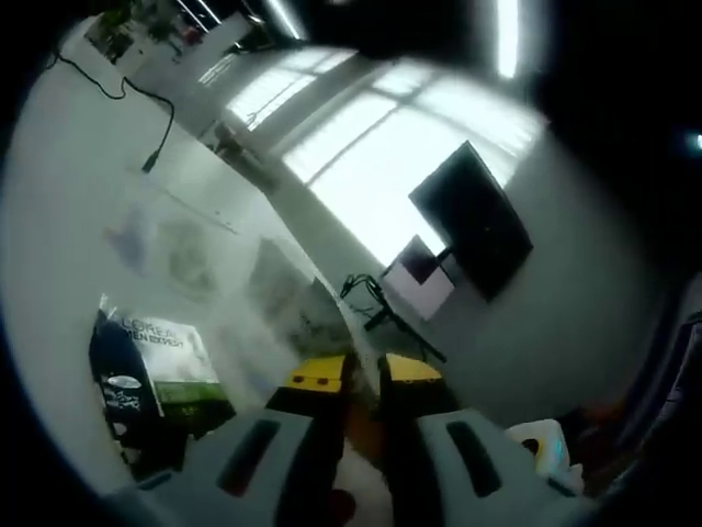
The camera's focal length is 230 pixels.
From where the picture was taken, the surface at (x=463, y=126) is about one hundred forty-two centimetres away.
The z-distance from the camera to the surface at (x=340, y=334) is twelve centimetres.
Along the camera's viewing axis, the surface at (x=369, y=219) is one hundred forty-eight centimetres out.
distance from the surface at (x=463, y=126) to the surface at (x=177, y=222) is roughly one hundred eighty-two centimetres
